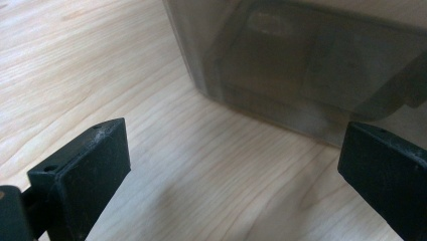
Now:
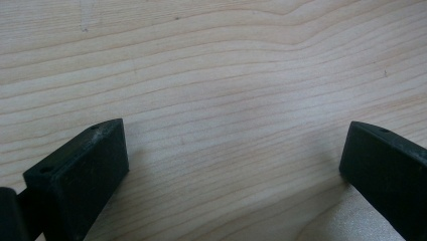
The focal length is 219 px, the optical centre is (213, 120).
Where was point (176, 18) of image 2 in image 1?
out of view
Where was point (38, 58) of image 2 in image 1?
out of view
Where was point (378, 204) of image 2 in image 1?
on the gripper
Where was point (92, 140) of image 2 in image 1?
on the gripper
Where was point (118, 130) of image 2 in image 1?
on the gripper
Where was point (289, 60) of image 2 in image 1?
out of view
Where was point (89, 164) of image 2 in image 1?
on the gripper
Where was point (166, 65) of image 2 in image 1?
out of view
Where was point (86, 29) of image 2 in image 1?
out of view
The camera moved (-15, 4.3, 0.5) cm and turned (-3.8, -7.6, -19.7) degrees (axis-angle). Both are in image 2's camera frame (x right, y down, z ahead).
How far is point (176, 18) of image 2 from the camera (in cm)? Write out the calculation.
Match in image 1: out of view, so can't triangulate
Depth by eye ≈ 13.6 cm
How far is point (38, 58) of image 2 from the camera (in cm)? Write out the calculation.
Match in image 1: out of view, so can't triangulate
Depth by eye ≈ 12.3 cm
